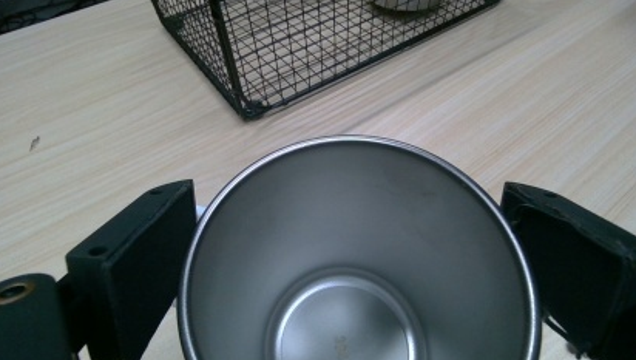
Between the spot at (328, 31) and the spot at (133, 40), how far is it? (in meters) around 0.205 metres
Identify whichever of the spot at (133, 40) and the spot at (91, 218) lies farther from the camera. the spot at (133, 40)
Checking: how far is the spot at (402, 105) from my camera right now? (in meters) around 0.270 metres
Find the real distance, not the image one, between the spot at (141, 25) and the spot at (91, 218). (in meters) around 0.254 metres
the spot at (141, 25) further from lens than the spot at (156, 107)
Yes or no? yes
